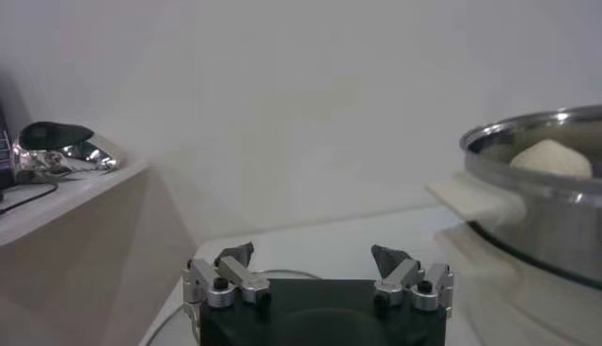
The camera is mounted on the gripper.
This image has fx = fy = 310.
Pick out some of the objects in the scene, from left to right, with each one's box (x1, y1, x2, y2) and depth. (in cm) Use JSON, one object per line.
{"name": "black and silver object", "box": [12, 122, 123, 182], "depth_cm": 55.3}
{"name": "silver metal pot", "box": [430, 105, 602, 290], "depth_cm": 20.8}

